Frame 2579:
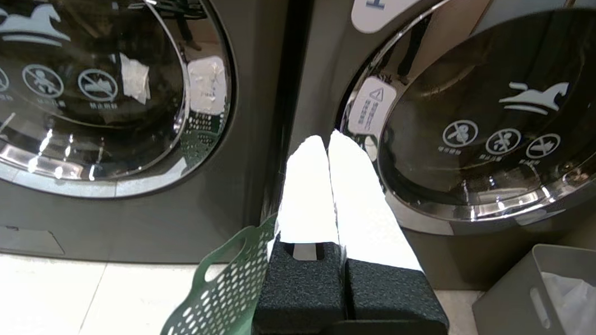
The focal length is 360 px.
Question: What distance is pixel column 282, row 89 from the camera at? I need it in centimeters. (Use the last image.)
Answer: 58.5

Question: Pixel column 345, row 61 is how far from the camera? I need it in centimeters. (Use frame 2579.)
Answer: 48.1

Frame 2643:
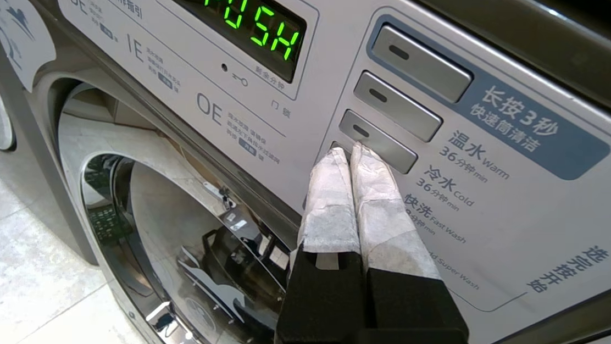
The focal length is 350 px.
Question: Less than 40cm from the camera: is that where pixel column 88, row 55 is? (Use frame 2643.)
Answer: Yes.

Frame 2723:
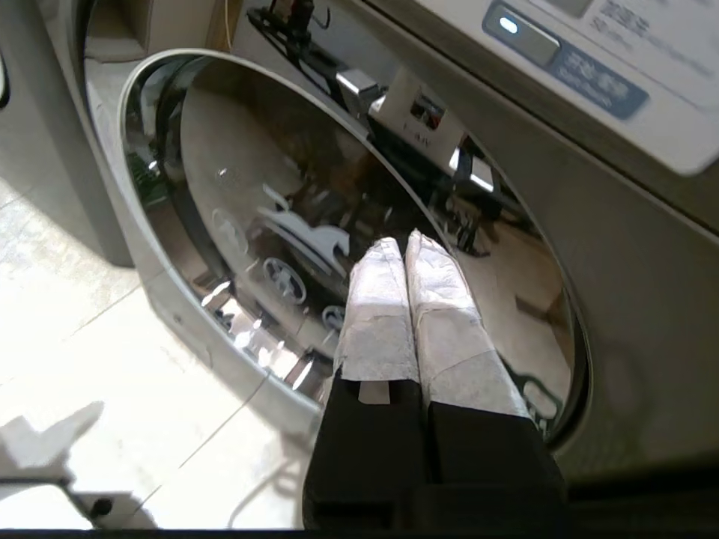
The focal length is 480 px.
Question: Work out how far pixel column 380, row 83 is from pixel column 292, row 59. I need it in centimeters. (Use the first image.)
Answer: 13.7

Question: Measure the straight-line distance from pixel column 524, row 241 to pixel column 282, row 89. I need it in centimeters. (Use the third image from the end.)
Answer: 64.3

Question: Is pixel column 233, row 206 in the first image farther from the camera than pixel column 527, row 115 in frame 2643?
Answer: Yes.

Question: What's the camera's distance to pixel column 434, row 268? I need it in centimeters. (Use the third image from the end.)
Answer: 88.5

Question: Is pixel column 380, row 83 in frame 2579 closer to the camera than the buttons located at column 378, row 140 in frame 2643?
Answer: No.

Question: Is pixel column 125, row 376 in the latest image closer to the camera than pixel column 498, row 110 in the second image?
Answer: No.

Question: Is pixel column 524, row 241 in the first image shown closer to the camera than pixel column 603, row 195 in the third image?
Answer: No.

